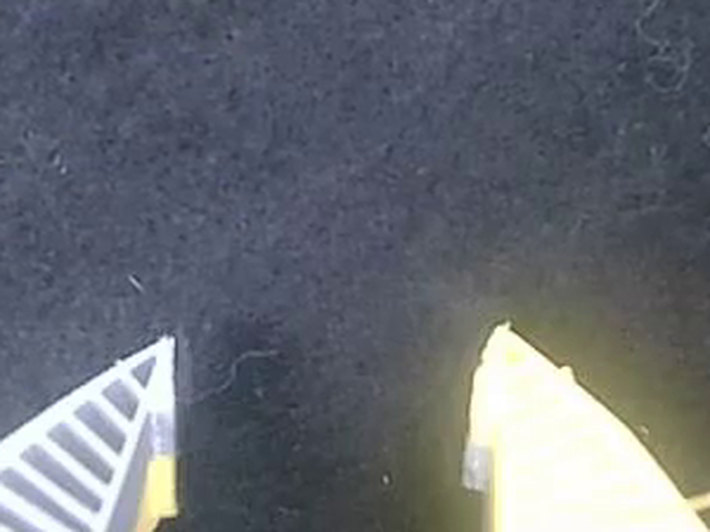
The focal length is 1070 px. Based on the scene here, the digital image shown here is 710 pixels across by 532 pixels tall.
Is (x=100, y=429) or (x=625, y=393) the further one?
(x=625, y=393)

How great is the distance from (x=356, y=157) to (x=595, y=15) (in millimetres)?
36

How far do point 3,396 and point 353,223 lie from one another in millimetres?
48

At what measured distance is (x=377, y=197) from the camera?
0.444 ft

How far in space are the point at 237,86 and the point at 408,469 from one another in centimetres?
5.3

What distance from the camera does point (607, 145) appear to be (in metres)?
0.140

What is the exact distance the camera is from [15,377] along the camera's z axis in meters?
0.130

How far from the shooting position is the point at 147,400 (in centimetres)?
10.9

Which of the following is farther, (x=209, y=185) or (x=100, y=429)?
(x=209, y=185)

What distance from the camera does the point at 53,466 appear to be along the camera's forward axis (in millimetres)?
99

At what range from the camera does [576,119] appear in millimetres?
139

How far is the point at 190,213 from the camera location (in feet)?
0.434

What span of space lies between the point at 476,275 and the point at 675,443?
3.4 centimetres

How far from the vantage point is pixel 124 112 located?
0.428ft

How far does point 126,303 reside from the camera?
0.432ft

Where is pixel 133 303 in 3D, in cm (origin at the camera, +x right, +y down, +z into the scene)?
(-2.7, 0.5, 13.2)

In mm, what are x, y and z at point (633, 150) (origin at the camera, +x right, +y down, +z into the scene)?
(36, -15, 140)

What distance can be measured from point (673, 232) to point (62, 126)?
0.079 m

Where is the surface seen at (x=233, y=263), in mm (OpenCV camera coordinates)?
(-15, 0, 133)
